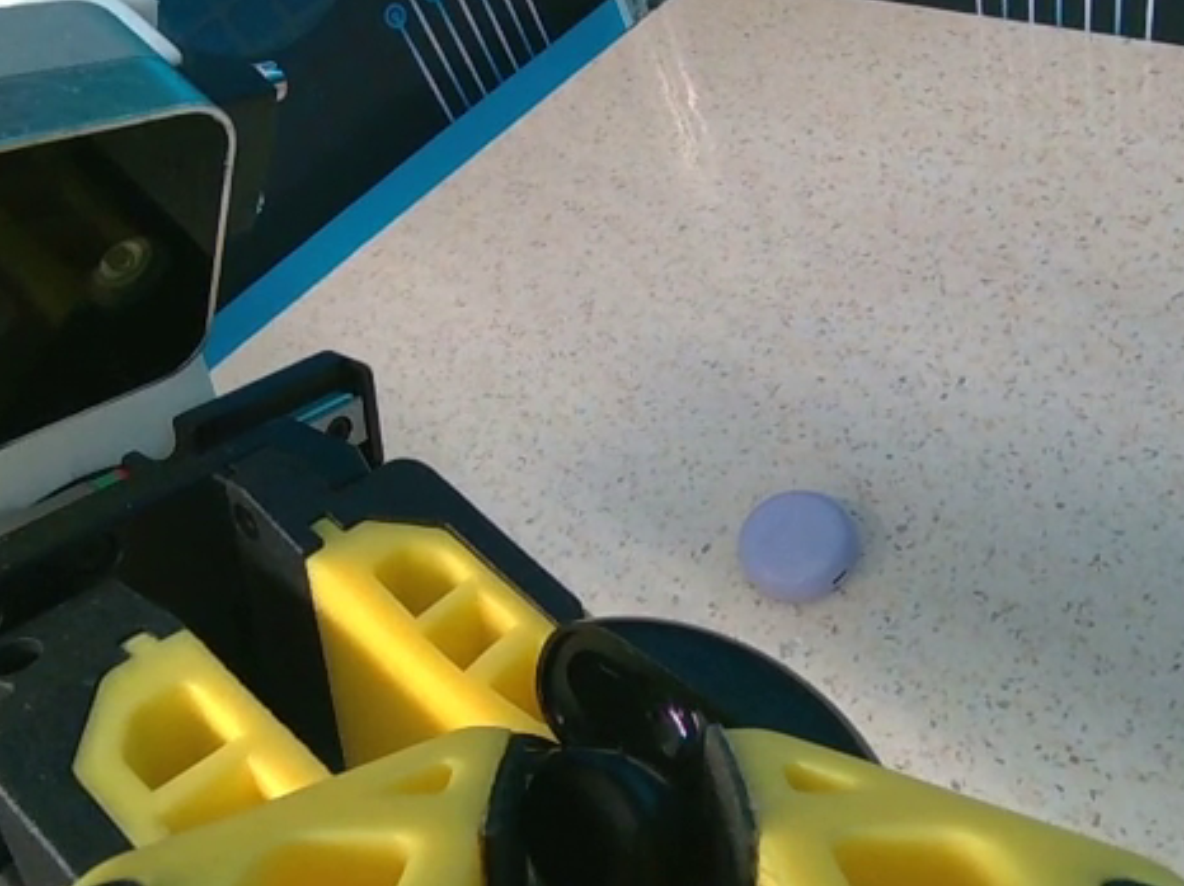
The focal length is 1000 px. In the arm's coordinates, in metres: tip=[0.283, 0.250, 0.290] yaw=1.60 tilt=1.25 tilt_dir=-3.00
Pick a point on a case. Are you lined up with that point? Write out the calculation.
Case: at (763, 684)
Where the gripper would land if it went straight down: (615, 777)
Offset right in the image ≈ 0.013 m
Offset up in the image ≈ 0.013 m
Image right, in the arm's axes = (cos(yaw), sin(yaw)) = (cos(1.60), sin(1.60)) = (-0.029, 1.000)
Image up, in the arm's axes = (-sin(yaw), cos(yaw)) = (-1.000, -0.029)
Move = offset right × image right + offset up × image up = 0.013 × (-0.029, 1.000) + 0.013 × (-1.000, -0.029) = (-0.013, 0.013) m
Goal = tip + move = (0.283, 0.250) + (-0.013, 0.013) = (0.270, 0.263) m
Distance to move = √((-0.013)² + 0.013²) = 0.018 m
Lined up (within 0.02 m)? 0.018 < 0.02, so yes
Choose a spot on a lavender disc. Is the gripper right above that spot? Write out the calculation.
Lavender disc: at (799, 547)
Where the gripper would land if it went straight down: (615, 777)
Offset right in the image ≈ -0.004 m
Offset up in the image ≈ 0.206 m
Image right, in the arm's axes = (cos(yaw), sin(yaw)) = (cos(1.60), sin(1.60)) = (-0.029, 1.000)
Image up, in the arm's axes = (-sin(yaw), cos(yaw)) = (-1.000, -0.029)
Move = offset right × image right + offset up × image up = -0.004 × (-0.029, 1.000) + 0.206 × (-1.000, -0.029) = (-0.206, -0.010) m
Goal = tip + move = (0.283, 0.250) + (-0.206, -0.010) = (0.077, 0.240) m
Distance to move = √((-0.206)² + (-0.010)²) = 0.206 m
Lined up (within 0.02 m)? 0.206 ≥ 0.02, so no
